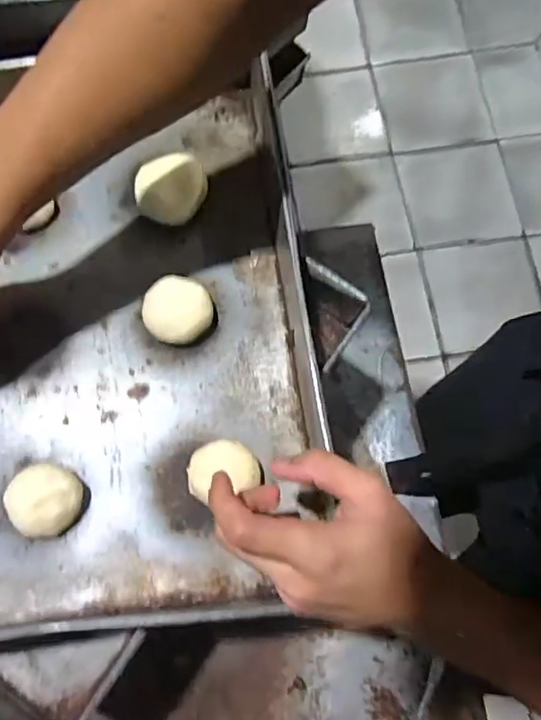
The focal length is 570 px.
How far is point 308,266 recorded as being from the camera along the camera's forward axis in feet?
1.676

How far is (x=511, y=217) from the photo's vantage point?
5.850ft

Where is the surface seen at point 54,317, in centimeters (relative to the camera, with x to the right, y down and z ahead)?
(-19.4, -3.7, 48.7)

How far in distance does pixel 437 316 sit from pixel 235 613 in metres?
1.447

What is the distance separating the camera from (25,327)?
1.561 feet

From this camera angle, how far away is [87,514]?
1.406ft

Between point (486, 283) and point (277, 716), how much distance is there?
4.676 feet

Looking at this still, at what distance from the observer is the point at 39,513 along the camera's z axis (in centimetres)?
39.1

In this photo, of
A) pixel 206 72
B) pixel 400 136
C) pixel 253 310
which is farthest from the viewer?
pixel 400 136

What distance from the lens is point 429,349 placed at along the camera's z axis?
5.329ft

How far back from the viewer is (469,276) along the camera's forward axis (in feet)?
5.769

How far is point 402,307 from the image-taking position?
1660mm

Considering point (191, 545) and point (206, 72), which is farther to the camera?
point (191, 545)

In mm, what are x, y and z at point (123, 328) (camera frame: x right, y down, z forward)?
(-128, -25, 475)

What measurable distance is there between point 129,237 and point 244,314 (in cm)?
12.2

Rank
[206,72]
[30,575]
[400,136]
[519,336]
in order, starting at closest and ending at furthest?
[206,72], [30,575], [519,336], [400,136]

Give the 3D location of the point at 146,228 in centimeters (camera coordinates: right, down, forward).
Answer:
(-11.2, -11.2, 49.5)

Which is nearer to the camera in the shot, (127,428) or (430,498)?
(127,428)

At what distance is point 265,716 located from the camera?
1.995 feet

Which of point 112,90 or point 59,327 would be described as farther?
point 59,327

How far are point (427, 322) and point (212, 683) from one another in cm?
122.8

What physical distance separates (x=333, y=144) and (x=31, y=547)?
164.2 cm

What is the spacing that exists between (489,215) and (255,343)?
1499 mm
